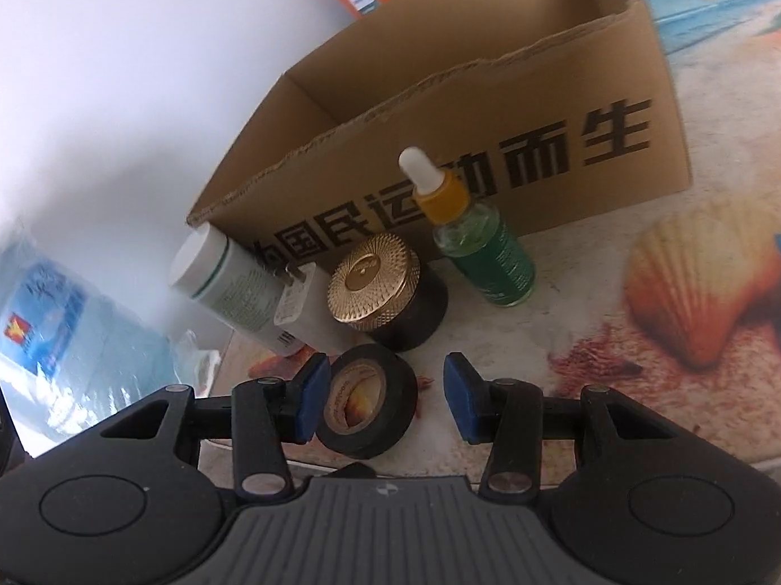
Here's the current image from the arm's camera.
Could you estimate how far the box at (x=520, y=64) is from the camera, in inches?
5.5 inches

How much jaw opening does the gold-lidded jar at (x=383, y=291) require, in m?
0.066 meters

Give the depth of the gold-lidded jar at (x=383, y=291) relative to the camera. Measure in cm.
21.1 centimeters

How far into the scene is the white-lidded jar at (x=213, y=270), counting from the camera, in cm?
25.0 centimeters

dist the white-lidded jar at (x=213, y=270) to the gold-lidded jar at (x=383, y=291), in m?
0.114 meters

